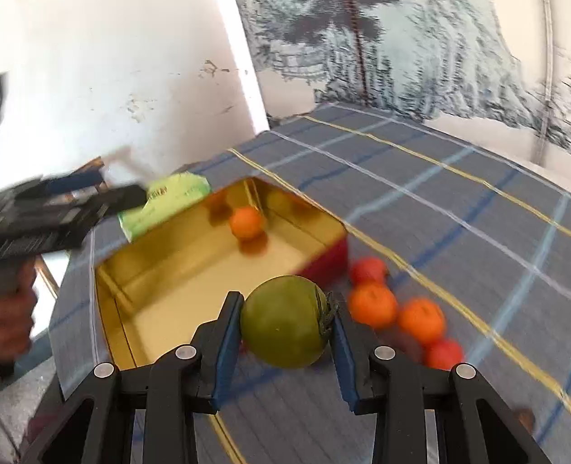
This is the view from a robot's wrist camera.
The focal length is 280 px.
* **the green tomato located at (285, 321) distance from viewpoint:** 98 mm
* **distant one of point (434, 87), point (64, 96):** point (64, 96)
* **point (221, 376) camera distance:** 74 mm
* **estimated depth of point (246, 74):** 1011 mm
